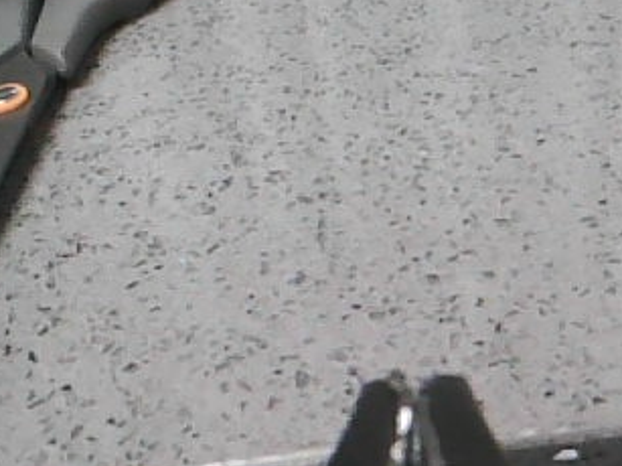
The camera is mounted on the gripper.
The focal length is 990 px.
between the point at <154, 110> and the point at <41, 422> which is further from camera the point at <154, 110>
Could you estimate how far the scissors at pixel <29, 49> is from the camera? No need to be exact. Say it as you would aloud. two hundred seventy-four millimetres
Estimate the distance between the camera and the point at <477, 432>. No need to be exact. Say it as you would aloud. ninety-eight millimetres
Camera distance of the point at <78, 80>? No need to be exact. Say it as you would aloud. two hundred seventy-one millimetres
